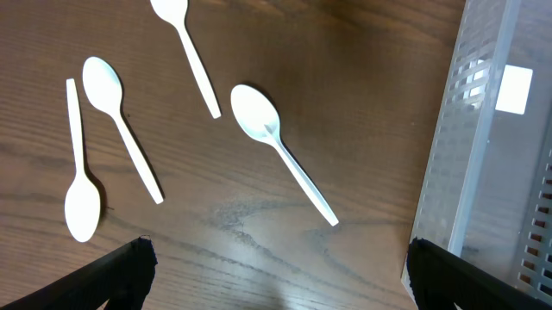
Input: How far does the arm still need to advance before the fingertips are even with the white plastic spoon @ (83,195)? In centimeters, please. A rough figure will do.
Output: about 17 centimeters
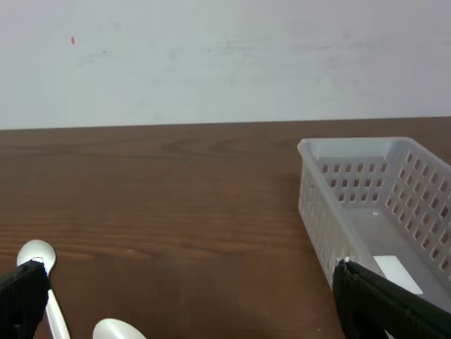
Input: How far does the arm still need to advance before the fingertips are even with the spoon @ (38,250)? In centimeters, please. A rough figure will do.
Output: about 19 centimeters
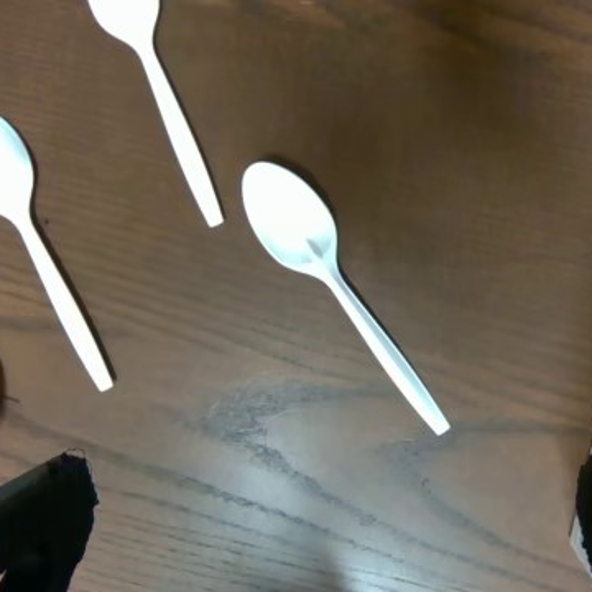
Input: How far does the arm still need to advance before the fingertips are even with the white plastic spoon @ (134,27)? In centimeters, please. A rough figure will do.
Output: about 24 centimeters
